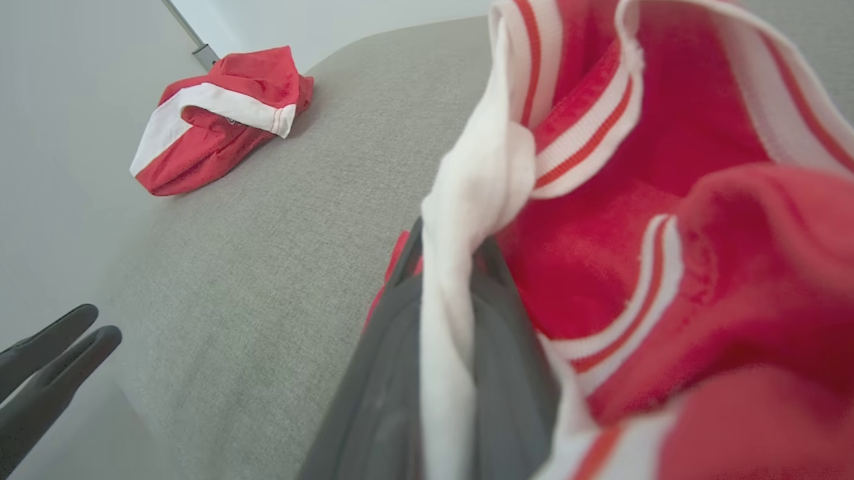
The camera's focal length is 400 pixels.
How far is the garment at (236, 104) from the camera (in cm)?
38.8
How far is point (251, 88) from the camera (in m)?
0.395
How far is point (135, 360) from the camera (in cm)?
30.1
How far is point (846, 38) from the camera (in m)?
0.202
